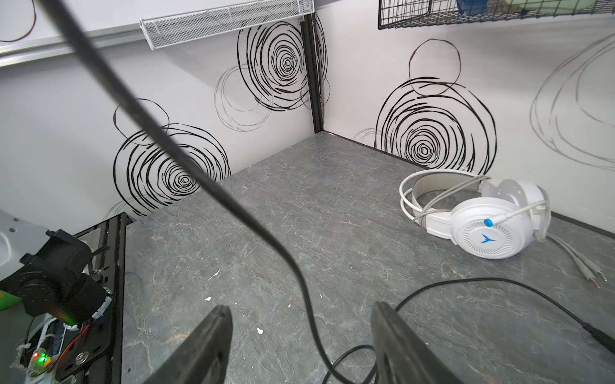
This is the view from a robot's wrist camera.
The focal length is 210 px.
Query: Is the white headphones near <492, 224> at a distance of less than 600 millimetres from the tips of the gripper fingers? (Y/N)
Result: Y.
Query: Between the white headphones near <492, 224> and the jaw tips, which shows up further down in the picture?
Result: The jaw tips.
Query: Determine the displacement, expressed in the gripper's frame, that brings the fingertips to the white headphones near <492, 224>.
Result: Right: 227 millimetres, then down: 59 millimetres, then forward: 143 millimetres.
